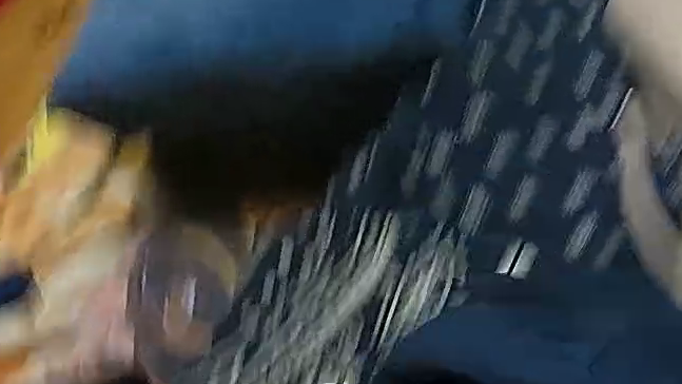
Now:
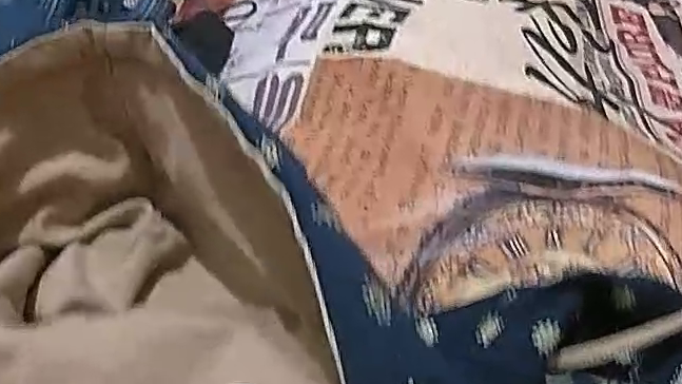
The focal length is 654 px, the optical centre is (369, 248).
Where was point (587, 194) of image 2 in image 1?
out of view
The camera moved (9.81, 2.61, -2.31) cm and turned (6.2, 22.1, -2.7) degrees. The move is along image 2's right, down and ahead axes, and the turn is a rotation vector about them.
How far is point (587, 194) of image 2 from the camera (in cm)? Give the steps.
Match in image 1: out of view, so can't triangulate
Depth by eye ≈ 30.0 cm
